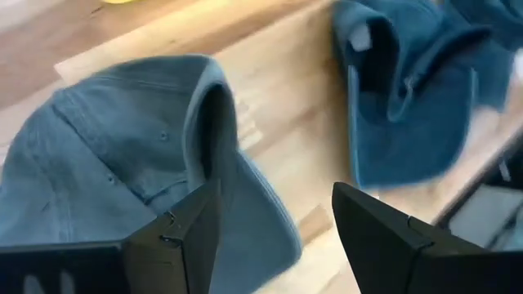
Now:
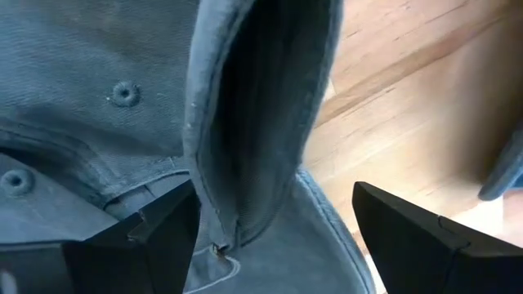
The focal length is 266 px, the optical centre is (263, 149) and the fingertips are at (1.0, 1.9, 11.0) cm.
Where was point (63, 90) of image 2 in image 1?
[141, 132]
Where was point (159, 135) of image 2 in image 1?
[175, 158]
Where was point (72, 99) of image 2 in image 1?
[144, 136]
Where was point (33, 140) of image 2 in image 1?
[119, 160]
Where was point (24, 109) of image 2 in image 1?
[125, 140]
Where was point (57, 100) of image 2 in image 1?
[139, 136]
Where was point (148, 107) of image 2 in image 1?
[172, 143]
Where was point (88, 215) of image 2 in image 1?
[137, 205]
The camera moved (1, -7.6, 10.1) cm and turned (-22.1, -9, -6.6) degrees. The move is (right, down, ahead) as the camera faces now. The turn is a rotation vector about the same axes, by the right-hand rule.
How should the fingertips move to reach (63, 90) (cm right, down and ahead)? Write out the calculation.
In image 1: (141, 132)
Lens distortion: small
Corrected for the turn = (141, 132) rotated by (22.1, 9, 6.6) degrees = (187, 12)
Parallax in x = 187 - 63 = 124 px
Pixels from centre = 187 - 263 = -76 px
Depth = (focal length * move right - pixels from centre * move ahead) / parallax = (266 * 1 - (-76) * 10.1) / 124 = (266 - (-767.6)) / 124 = 1033.6 / 124 = 8.3 cm
Right of the camera ~ -6.4 cm
Down from the camera ~ -1.9 cm
Offset = (right, down, depth) - fingertips = (-6.4, -1.9, 8.3) - (1.0, 1.9, 11.0) = (-7.4, -3.8, -2.7) cm
If I closed now, would that point be between the fingertips? no
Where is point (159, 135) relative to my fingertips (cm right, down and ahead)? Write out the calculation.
In image 1: (175, 158)
Lens distortion: small
Corrected for the turn = (175, 158) rotated by (22.1, 9, 6.6) degrees = (221, 45)
Parallax in y = 45 - 135 = -90 px
Pixels from centre = 45 - 149 = -104 px
Depth = (focal length * move down - pixels from centre * move ahead) / parallax = (266 * (-7.6) - (-104) * 10.1) / (-90) = (-2021.6 - (-1050.4)) / (-90) = -971.2 / (-90) = 10.8 cm
Right of the camera = (x - centre x) * depth / focal length = (159 - 263) * 10.8 / 266 = -4.2 cm
Down from the camera = (y - centre y) * depth / focal length = (135 - 149) * 10.8 / 266 = -0.6 cm
Offset = (right, down, depth) - fingertips = (-4.2, -0.6, 10.8) - (1.0, 1.9, 11.0) = (-5.2, -2.5, -0.2) cm
If I closed now, would that point be between the fingertips? no
